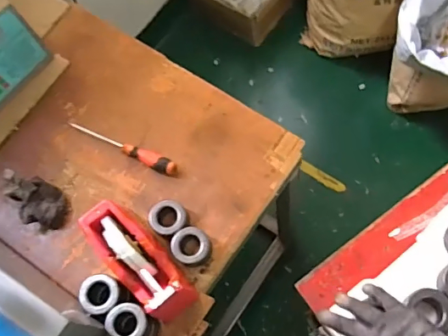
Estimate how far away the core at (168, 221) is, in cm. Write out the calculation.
Opposite edges: (151, 228), (183, 206)
Actual span across the view ≈ 6.5 cm
Span in pixels = √((183 − 151)² + (228 − 206)²) = 39 px
Focal length ≈ 480 px
Distance from the camera = focal length × actual span ÷ span in pixels = 480 × 6.5 ÷ 39 = 80.0 cm
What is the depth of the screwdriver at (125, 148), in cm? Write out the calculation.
Opposite edges: (70, 122), (176, 175)
Actual span across the view ≈ 21.5 cm
Span in pixels = √((176 − 70)² + (175 − 122)²) = 119 px
Distance from the camera = focal length × actual span ÷ span in pixels = 480 × 21.5 ÷ 119 = 86.7 cm
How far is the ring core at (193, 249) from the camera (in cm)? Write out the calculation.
Opposite edges: (169, 246), (211, 246)
Actual span across the view ≈ 7.0 cm
Span in pixels = 211 − 169 = 42 px
Distance from the camera = focal length × actual span ÷ span in pixels = 480 × 7.0 ÷ 42 = 80.0 cm
